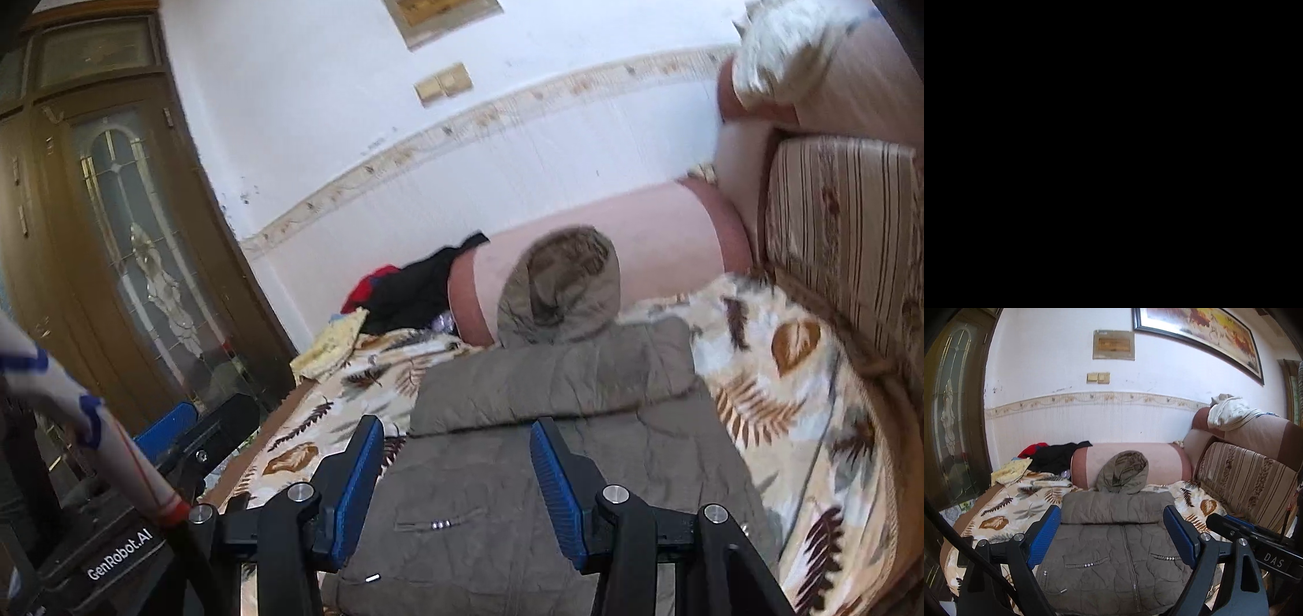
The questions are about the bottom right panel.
Would you say point (x=1018, y=405) is behind the leaf-print sofa cover seen at (x=1019, y=504), depth-wise, from the camera's view? Answer in JSON.
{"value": true}
What's the camera's distance to point (x=1108, y=547)? Give it in inches. Answer in JSON.
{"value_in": 16.4}
Point (x=1206, y=378) or point (x=1086, y=547), which one's closer? Answer in JSON.
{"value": "point (x=1086, y=547)"}
Of point (x=1123, y=475) and point (x=1097, y=407), which is a longer way from the camera? Answer in JSON.
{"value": "point (x=1097, y=407)"}
Estimate the camera's range to point (x=1124, y=481). Give it in inches. Answer in JSON.
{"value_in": 33.0}
Estimate the real-world distance between the leaf-print sofa cover seen at (x=1019, y=504) and point (x=1124, y=481). Give it in inches. Answer in JSON.
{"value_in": 23.6}
